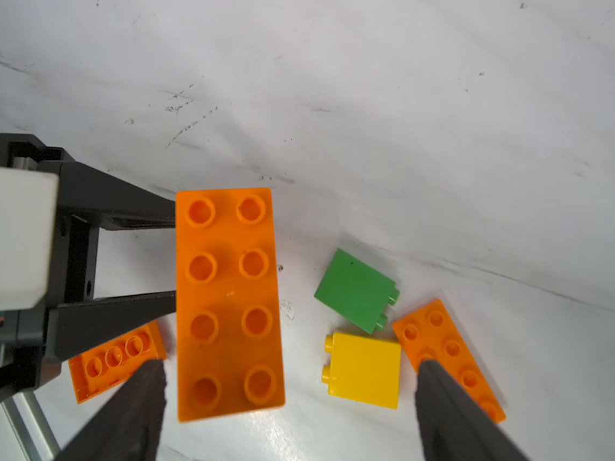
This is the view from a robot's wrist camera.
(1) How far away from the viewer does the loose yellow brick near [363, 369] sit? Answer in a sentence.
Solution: The distance between the lens and the loose yellow brick near [363, 369] is 20.4 cm.
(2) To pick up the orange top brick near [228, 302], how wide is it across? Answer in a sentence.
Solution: To grasp the orange top brick near [228, 302], the gripper must open about 3.0 cm.
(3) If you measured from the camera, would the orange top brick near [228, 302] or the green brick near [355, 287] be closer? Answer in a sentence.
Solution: Of the orange top brick near [228, 302] and the green brick near [355, 287], nearest the camera position is the orange top brick.
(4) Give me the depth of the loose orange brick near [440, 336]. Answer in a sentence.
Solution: In camera coordinates, the loose orange brick near [440, 336] has a depth of 20.5 cm.
